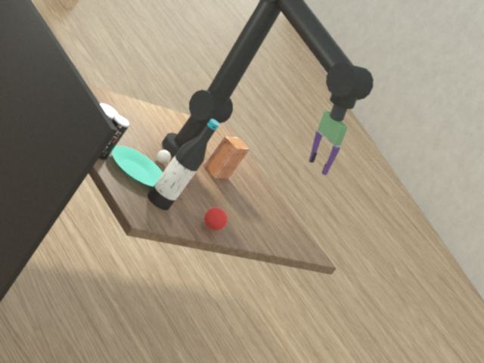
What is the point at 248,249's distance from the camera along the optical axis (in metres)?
3.588

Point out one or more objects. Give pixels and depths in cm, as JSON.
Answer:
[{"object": "bottle", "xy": [181, 169], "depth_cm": 339.4}, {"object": "box", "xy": [226, 157], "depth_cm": 384.7}]

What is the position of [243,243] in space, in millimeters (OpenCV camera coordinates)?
(6, 188, 3599)

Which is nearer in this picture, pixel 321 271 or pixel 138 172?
pixel 138 172

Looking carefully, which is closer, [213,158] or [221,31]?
[213,158]

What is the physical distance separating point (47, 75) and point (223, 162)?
847 mm

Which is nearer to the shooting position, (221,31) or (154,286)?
(154,286)

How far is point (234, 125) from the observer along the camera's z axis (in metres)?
6.375

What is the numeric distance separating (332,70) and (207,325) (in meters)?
1.409

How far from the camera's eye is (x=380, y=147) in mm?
7613

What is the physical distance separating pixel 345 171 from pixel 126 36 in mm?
1476

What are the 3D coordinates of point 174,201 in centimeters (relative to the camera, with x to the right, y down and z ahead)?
(-19.6, 5.8, 346.4)

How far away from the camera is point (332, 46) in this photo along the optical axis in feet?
11.372

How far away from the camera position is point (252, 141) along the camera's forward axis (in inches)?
249.75

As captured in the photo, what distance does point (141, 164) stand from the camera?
3.601 meters

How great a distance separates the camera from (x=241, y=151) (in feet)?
12.670

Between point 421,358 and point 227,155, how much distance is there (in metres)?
1.978

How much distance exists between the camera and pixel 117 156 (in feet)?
11.598
